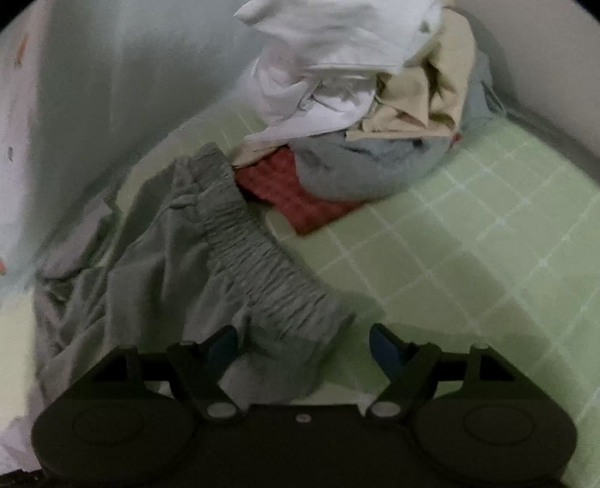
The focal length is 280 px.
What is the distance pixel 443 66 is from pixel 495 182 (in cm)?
10.2

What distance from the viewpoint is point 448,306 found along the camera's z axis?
14.8 cm

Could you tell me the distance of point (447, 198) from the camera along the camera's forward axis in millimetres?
192

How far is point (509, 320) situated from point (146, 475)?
17.5cm

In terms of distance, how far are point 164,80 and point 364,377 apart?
1.675ft

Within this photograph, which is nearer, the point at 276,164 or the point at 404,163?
the point at 404,163

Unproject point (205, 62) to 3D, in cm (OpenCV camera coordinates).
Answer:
(-17.4, -34.6, 37.0)

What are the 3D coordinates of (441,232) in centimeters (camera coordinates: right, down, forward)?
(9.5, -2.0, 17.8)

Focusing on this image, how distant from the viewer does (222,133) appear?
40.9 cm

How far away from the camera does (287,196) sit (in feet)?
0.76

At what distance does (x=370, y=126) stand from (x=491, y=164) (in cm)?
11.6

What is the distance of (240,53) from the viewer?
386mm

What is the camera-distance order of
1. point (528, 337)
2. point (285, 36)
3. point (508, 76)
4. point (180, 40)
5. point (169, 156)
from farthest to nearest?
point (169, 156) > point (180, 40) > point (508, 76) > point (285, 36) > point (528, 337)

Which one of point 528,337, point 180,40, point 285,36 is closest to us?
point 528,337

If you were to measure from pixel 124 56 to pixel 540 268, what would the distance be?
58.1 cm

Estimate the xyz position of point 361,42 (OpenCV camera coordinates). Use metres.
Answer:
(0.039, -0.155, 0.151)

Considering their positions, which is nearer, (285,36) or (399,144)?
(285,36)

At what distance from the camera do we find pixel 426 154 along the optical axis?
200 millimetres

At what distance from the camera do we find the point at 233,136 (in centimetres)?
38.3

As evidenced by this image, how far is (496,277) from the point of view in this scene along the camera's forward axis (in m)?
0.14

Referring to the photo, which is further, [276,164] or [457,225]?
[276,164]

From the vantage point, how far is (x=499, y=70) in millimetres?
210

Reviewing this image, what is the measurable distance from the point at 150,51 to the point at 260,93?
251mm
